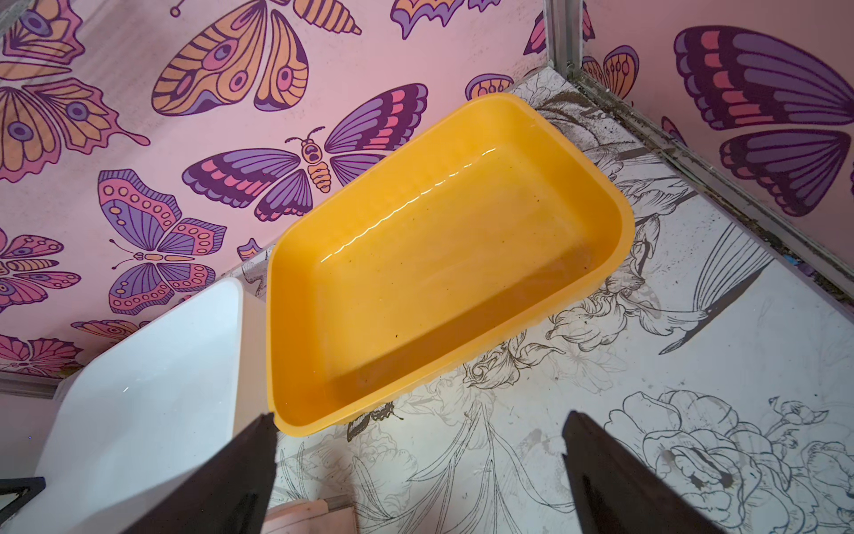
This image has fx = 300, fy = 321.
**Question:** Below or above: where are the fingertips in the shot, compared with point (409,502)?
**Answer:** Above.

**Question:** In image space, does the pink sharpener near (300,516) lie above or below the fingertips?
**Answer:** Below.

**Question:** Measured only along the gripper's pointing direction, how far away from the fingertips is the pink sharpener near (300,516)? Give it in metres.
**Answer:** About 0.059 m.

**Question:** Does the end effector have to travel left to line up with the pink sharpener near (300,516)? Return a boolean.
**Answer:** True

